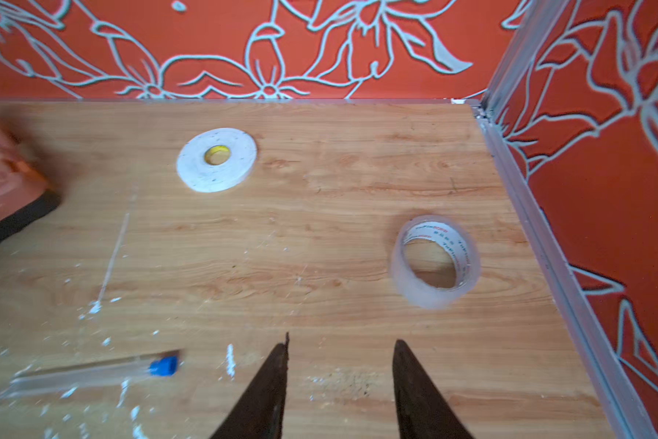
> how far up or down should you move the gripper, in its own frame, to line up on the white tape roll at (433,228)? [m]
down 0.066 m
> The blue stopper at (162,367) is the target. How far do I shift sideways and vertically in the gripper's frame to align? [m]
left 0.181 m / down 0.150 m
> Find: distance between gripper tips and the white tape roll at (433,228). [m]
0.250 m
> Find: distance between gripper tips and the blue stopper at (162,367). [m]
0.252 m
